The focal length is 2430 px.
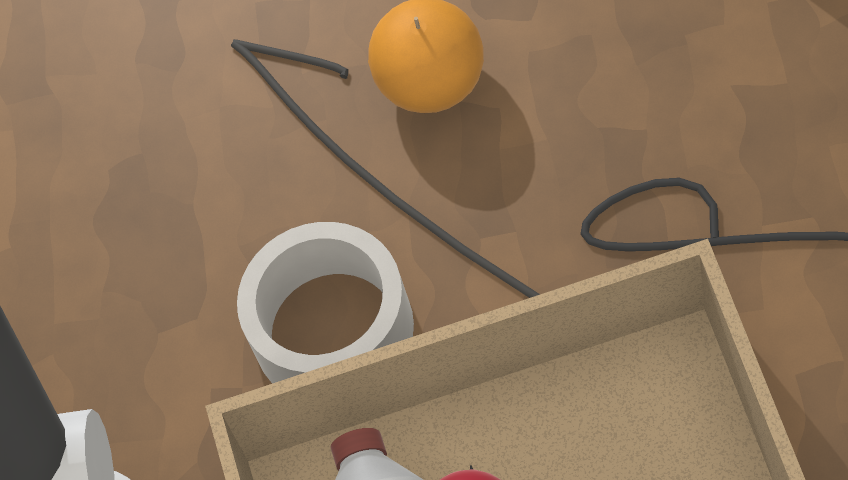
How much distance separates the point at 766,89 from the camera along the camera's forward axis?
1500mm

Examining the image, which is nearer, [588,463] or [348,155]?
[588,463]

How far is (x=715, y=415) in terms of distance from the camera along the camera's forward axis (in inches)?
55.24

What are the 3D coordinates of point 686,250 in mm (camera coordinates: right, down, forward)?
(149, 6, 1374)

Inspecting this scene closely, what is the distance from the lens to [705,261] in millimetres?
1369

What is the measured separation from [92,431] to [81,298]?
0.209 m

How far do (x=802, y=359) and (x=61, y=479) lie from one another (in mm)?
437

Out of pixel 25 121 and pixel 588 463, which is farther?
pixel 25 121

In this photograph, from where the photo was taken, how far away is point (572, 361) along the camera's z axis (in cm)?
143.2

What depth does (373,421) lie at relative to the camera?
143.2 centimetres

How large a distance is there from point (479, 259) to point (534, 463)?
13.7 centimetres

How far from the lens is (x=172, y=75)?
156.7 centimetres

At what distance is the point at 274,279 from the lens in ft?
4.772

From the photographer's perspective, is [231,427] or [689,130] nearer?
[231,427]

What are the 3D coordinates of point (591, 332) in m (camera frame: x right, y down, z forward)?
(0.098, 0.054, 1.417)

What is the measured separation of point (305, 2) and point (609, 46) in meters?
0.203

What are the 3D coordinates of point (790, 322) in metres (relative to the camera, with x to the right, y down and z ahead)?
(0.215, 0.049, 1.426)

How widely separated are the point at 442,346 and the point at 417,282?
0.340 feet

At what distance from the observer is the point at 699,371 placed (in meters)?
1.417

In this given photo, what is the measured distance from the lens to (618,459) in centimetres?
139.9

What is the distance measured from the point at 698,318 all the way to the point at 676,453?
8.6 cm
